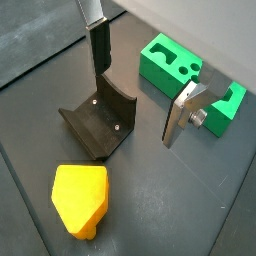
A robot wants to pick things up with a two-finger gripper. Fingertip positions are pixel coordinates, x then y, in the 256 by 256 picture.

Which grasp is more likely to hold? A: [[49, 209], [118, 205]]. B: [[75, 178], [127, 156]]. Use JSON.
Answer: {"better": "A", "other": "finger_hits_object"}

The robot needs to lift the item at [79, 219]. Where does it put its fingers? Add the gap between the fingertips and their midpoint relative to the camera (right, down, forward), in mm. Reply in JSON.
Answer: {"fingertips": [[60, 232], [112, 171]], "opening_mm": 86, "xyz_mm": [-49, 73, 209]}

